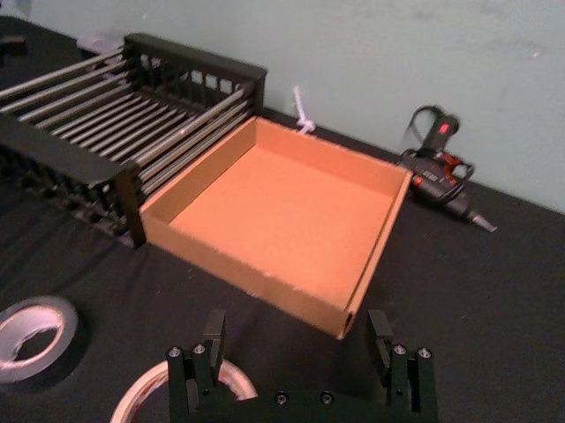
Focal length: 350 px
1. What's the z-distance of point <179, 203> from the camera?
Approx. 13in.
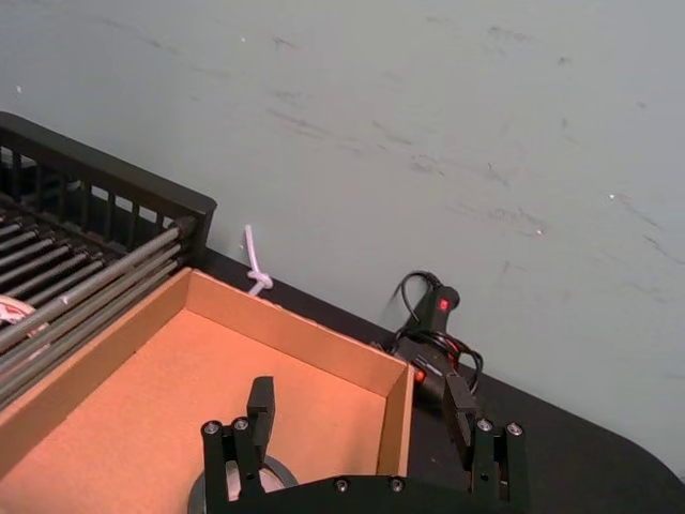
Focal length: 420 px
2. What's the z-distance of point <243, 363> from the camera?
Approx. 13in.
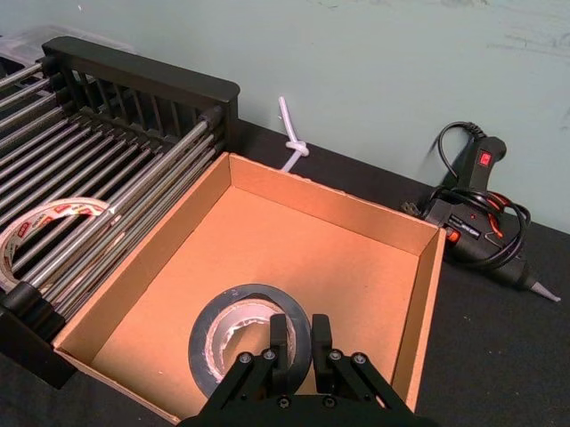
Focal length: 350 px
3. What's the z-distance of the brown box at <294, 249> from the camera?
Approx. 12in.
